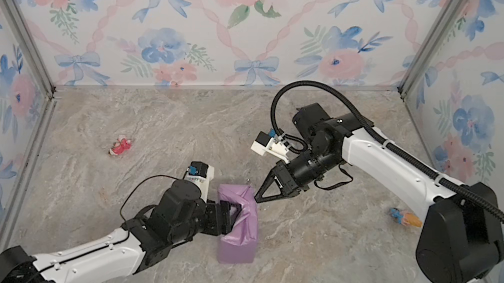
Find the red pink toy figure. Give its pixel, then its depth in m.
(121, 144), 1.062 m
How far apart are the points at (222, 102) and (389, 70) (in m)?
0.573
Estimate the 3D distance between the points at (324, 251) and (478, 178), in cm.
44.3
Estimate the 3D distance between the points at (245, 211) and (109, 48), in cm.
67.1
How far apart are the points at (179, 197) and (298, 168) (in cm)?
25.1
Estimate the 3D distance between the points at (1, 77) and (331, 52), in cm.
97.6
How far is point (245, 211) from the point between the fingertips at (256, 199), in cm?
4.5
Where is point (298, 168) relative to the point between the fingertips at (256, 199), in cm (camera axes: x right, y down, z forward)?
7.5, -7.2, -5.7
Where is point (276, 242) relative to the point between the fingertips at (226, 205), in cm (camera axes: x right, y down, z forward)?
12.7, 10.3, 6.3
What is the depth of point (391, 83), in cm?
129.0
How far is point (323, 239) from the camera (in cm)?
91.8
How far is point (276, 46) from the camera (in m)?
1.165
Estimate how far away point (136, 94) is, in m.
1.240
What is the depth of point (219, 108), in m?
1.200
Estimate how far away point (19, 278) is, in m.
0.481
